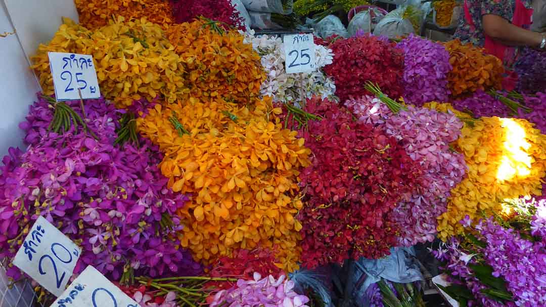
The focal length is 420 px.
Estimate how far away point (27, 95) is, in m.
1.026
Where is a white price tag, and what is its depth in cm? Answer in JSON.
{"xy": [47, 256], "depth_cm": 73.0}
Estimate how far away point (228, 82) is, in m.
1.203
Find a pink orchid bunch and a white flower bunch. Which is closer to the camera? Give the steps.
Pink orchid bunch: pixel (429, 156), depth ≈ 102.3 cm
White flower bunch: pixel (291, 81), depth ≈ 133.8 cm
Depths: 102.3 < 133.8
Closer: pink orchid bunch
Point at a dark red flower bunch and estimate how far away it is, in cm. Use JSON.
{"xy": [352, 187], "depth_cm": 100.4}
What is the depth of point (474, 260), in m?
1.037
